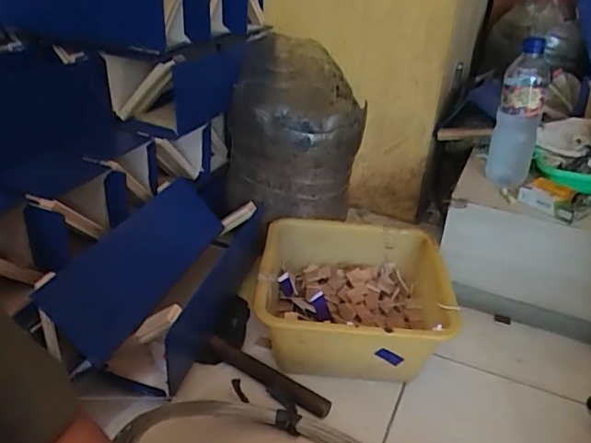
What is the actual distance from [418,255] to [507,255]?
0.14m

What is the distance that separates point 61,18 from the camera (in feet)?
2.66

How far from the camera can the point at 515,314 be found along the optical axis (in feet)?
2.83

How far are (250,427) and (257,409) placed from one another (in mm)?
24

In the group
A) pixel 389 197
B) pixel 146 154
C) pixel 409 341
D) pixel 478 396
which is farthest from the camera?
pixel 389 197

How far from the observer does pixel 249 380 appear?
0.72m

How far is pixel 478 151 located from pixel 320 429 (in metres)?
0.57

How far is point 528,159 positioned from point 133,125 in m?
0.64

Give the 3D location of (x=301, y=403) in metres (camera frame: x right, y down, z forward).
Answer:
(0.008, 0.238, 0.696)

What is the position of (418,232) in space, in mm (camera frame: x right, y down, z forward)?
(202, 19, 876)

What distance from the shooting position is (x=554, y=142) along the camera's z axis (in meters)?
0.93

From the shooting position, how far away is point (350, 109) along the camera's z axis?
883mm

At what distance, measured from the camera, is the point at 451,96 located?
110.1 cm

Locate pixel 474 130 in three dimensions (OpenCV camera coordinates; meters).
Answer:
(0.342, -0.173, 1.017)

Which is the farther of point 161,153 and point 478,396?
point 161,153

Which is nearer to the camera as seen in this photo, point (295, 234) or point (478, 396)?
point (478, 396)

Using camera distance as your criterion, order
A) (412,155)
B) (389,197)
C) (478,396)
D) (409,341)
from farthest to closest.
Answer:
(389,197)
(412,155)
(478,396)
(409,341)

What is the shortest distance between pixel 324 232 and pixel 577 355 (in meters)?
0.43

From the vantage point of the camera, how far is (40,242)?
2.218 ft

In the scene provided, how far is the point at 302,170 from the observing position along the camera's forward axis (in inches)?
34.06

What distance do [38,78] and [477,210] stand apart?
0.70m

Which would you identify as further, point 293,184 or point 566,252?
point 293,184

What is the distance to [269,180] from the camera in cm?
86.6
